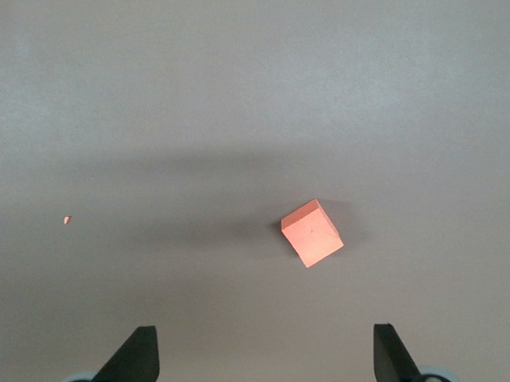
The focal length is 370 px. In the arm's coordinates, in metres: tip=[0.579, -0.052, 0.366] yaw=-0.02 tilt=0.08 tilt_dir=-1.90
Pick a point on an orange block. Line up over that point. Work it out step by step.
Orange block: pixel (308, 228)
Where the gripper would land: (287, 188)
Offset right in the image ≈ 0.029 m
Offset up in the image ≈ -0.044 m
Image right, in the arm's axes = (cos(yaw), sin(yaw)) = (cos(-0.02), sin(-0.02)) = (1.000, -0.020)
Image up, in the arm's axes = (-sin(yaw), cos(yaw)) = (0.020, 1.000)
Move = offset right · image right + offset up · image up = 0.029 · (1.000, -0.020) + (-0.044) · (0.020, 1.000) = (0.028, -0.045) m
Target = tip + move = (0.579, -0.052) + (0.028, -0.045) = (0.607, -0.097) m
Length of the move = √(0.028² + (-0.045)²) = 0.053 m
Lined up before moving (within 0.02 m)? 0.053 ≥ 0.02, so no
